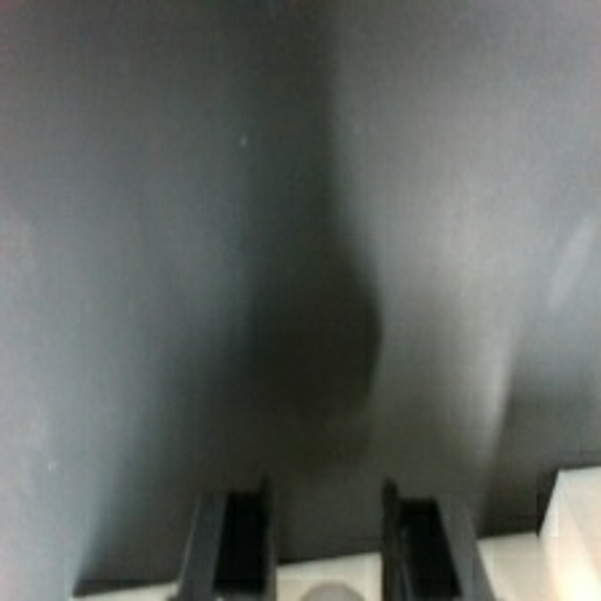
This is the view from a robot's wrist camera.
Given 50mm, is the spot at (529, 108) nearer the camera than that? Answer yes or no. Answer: No
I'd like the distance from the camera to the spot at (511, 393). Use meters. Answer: 0.096
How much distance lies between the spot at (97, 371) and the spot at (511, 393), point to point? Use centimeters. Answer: 8.8
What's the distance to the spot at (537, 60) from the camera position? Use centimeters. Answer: 7.0
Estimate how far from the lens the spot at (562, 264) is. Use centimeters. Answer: 8.5
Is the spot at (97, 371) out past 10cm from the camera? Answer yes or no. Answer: No
